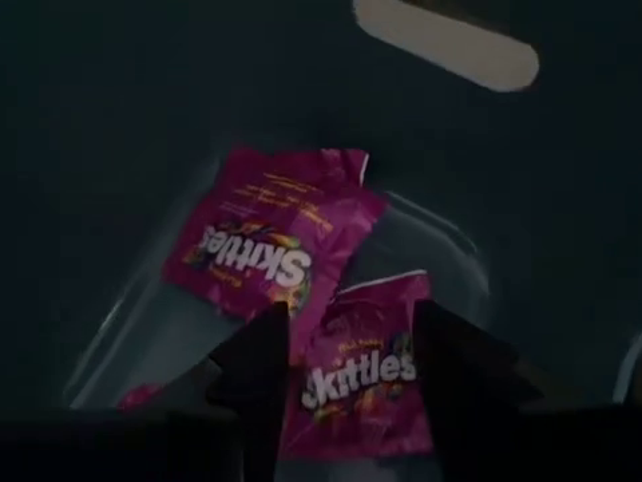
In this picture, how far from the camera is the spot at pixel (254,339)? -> Around 80 mm.
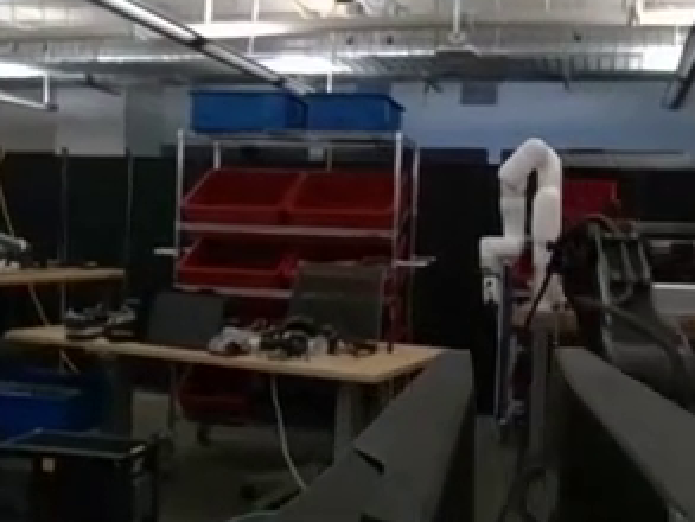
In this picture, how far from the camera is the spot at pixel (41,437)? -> Around 2643 mm.
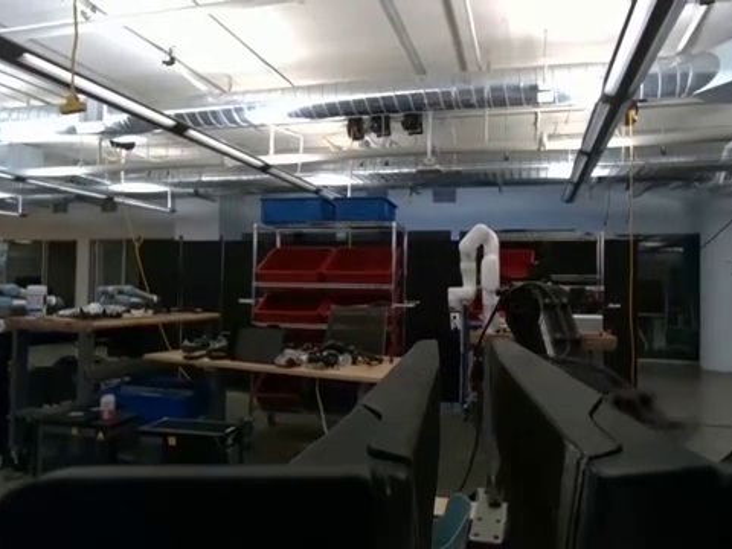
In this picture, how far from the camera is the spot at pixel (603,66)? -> Around 3300 mm.
